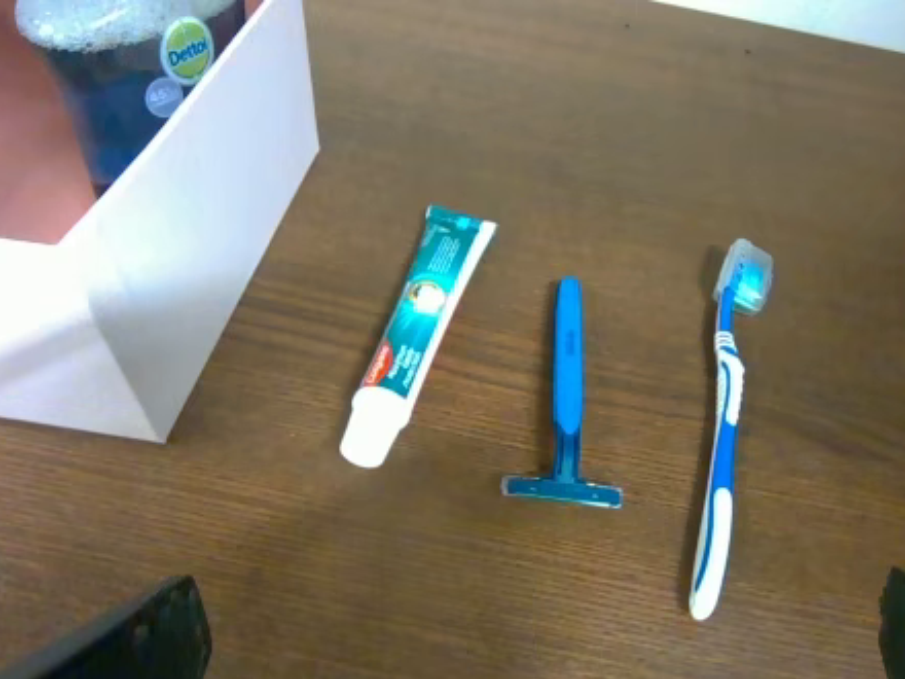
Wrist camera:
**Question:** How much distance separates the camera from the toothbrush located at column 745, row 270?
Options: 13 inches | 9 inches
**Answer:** 13 inches

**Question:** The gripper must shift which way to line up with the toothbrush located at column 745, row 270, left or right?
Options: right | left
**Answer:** right

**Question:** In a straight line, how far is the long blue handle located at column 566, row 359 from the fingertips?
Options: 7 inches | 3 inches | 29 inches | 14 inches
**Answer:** 7 inches

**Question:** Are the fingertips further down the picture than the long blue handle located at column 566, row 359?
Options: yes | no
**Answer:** yes

